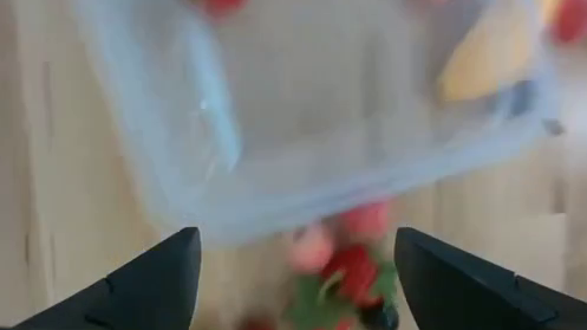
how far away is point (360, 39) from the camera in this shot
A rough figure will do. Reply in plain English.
Somewhere near 22 cm.
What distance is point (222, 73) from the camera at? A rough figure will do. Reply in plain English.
20 cm or so.
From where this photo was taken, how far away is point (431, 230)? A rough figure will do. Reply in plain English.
23 cm.
